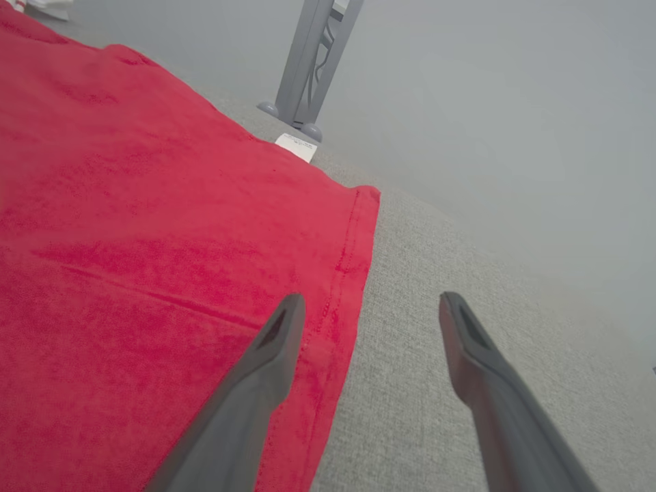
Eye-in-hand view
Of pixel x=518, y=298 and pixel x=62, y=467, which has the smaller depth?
pixel x=62, y=467
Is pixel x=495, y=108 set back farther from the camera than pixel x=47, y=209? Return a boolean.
true
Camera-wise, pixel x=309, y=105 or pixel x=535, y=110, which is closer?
pixel x=535, y=110
